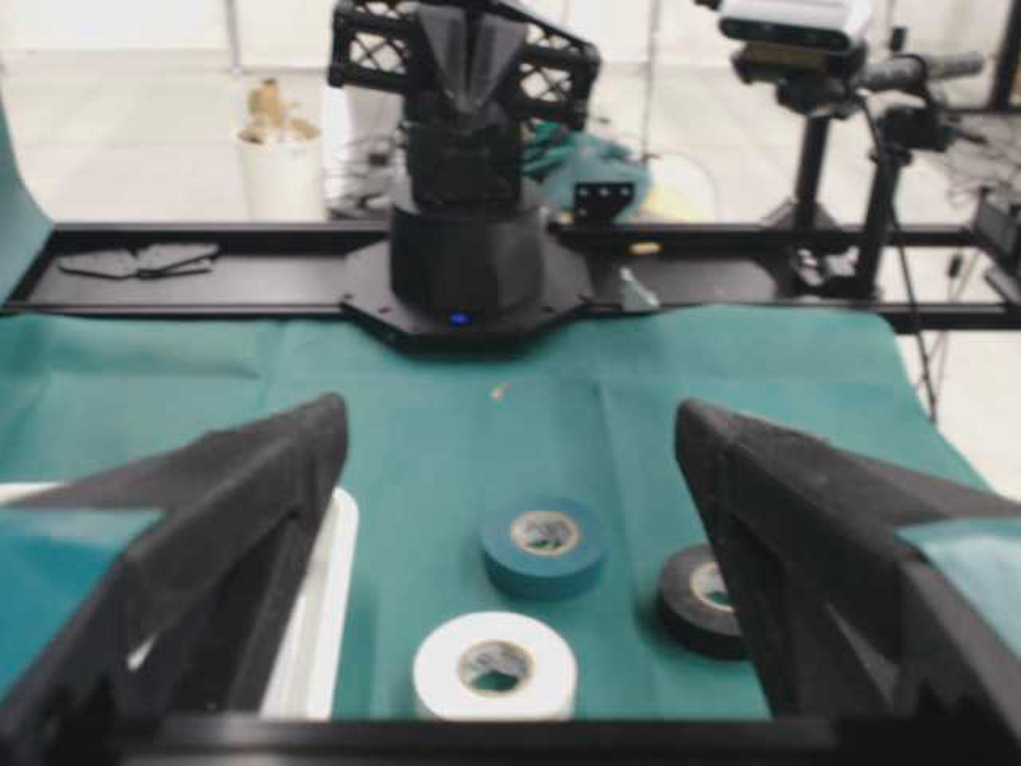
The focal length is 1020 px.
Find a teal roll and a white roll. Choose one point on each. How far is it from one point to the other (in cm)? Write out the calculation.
Teal roll: pixel (519, 570), depth ≈ 54.3 cm
White roll: pixel (463, 694), depth ≈ 46.7 cm
Offset across the image ≈ 5.1 cm
Depth offset = 54.3 - 46.7 = 7.6 cm
Distance = sqrt(offset across the image^2 + depth offset^2) = sqrt(5.1^2 + 7.6^2) = 9.2 cm
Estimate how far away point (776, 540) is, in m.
0.13
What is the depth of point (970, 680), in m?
0.09
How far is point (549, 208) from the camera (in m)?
1.01
